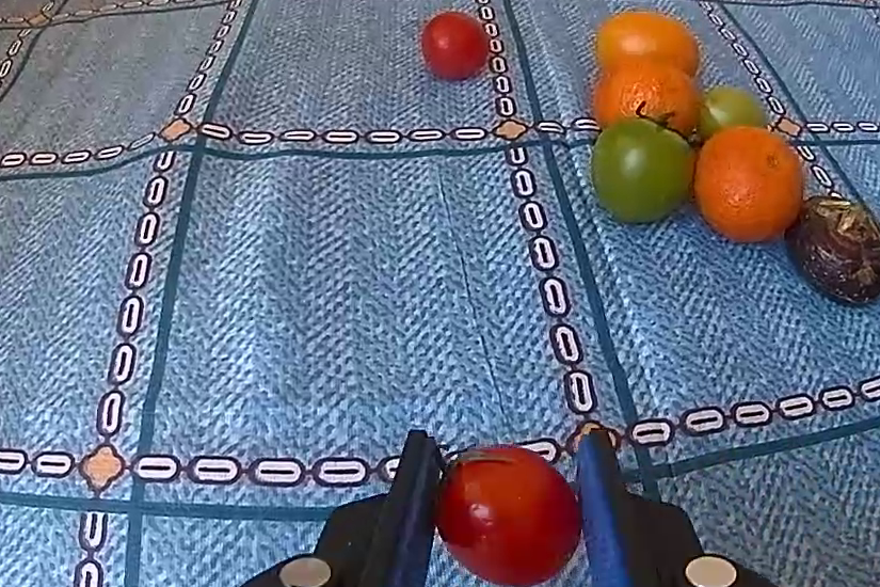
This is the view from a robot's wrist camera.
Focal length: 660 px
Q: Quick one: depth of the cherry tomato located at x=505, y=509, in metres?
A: 0.10 metres.
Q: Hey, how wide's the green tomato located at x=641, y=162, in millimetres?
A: 33 millimetres.
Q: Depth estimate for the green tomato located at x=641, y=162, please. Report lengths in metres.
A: 0.20 metres.
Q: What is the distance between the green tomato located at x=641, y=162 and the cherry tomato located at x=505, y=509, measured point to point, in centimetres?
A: 13 centimetres.
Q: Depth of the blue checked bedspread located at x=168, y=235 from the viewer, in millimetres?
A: 190 millimetres.
